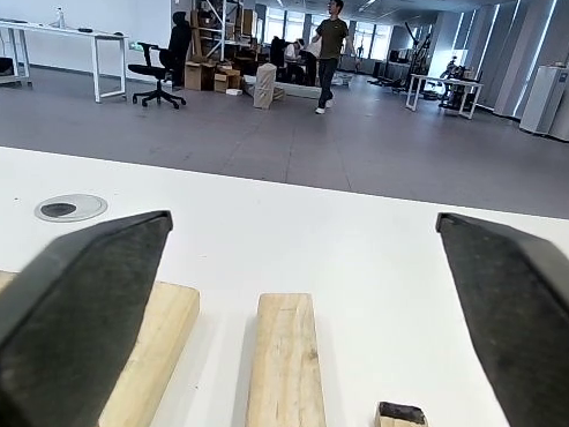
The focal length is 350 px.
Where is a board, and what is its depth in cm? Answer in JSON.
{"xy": [286, 420], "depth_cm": 15.1}
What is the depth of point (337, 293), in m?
0.267
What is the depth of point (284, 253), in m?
0.309
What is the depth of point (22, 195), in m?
0.335
